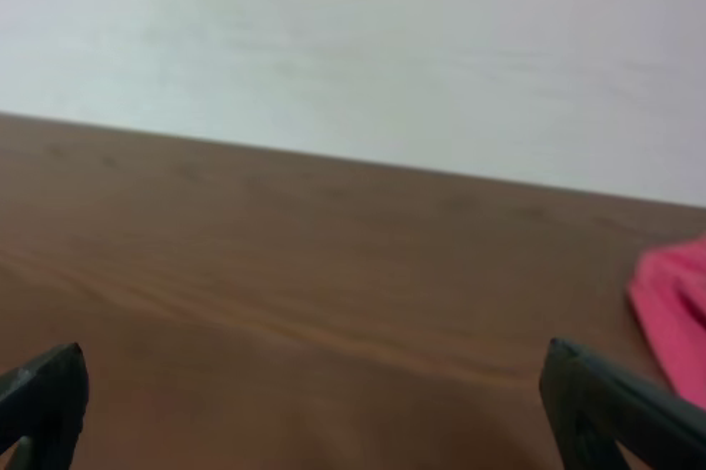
What lateral offset separates the red garment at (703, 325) from the gripper's fingertips? In centimetres, please.
Answer:
30.1 cm to the right
how far ahead of the gripper tips is the red garment along its axis
In centimetres, please.
Answer:
21.5 cm
